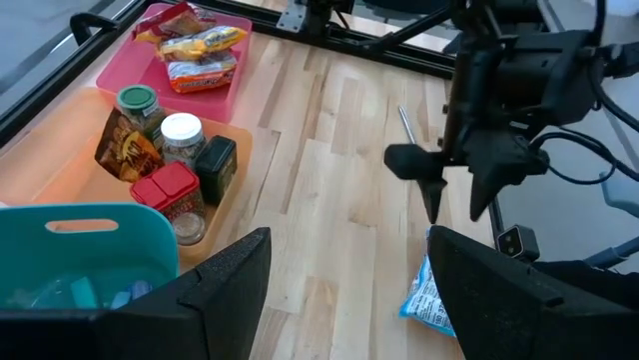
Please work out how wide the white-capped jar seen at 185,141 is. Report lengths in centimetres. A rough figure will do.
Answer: 4 centimetres
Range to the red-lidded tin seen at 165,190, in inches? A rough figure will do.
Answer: 14 inches
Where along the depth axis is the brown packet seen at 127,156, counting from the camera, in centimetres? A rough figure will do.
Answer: 38 centimetres
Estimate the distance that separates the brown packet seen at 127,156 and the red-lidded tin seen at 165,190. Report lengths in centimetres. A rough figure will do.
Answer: 7 centimetres
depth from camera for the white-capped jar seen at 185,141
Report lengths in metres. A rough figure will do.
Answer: 0.38 metres
